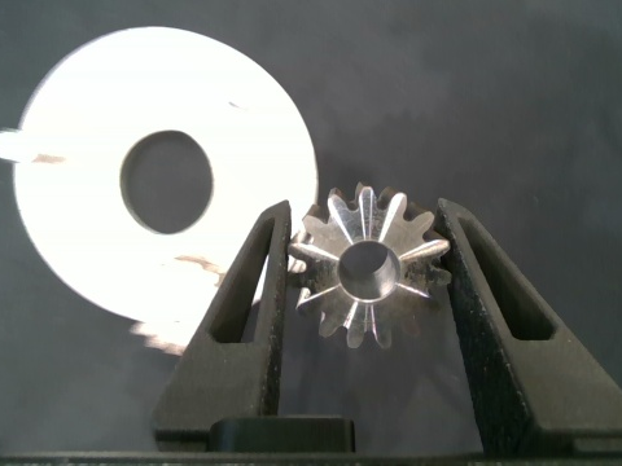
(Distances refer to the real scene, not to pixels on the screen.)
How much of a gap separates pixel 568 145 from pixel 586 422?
6.80 inches

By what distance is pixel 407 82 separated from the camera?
196 mm

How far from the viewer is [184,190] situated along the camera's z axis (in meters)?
0.206

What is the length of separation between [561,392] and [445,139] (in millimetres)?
153

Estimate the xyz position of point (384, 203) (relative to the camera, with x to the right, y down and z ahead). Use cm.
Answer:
(1.8, -0.7, 10.5)

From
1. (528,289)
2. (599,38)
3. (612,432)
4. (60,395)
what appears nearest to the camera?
(612,432)

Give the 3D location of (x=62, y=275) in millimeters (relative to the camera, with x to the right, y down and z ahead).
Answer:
(-120, 20, 206)

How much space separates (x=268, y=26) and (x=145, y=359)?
6.93 inches

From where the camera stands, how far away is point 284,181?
19.7 centimetres

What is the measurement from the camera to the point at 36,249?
0.702 ft

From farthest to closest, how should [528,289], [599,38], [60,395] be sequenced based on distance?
[60,395] → [599,38] → [528,289]

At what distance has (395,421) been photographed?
217 millimetres

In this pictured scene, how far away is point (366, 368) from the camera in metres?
0.214

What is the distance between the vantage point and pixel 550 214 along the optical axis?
200 millimetres

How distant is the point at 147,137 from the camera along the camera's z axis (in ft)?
0.667

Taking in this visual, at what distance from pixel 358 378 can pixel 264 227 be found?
14.1cm

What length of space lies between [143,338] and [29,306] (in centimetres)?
6.0

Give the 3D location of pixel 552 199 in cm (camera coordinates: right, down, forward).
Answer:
(11.7, -1.6, 19.9)

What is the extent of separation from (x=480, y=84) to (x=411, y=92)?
32 millimetres

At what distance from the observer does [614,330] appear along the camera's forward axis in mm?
206

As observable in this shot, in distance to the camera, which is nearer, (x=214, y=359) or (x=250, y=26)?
(x=214, y=359)

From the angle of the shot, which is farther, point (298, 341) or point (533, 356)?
point (298, 341)

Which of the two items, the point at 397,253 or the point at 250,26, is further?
the point at 250,26
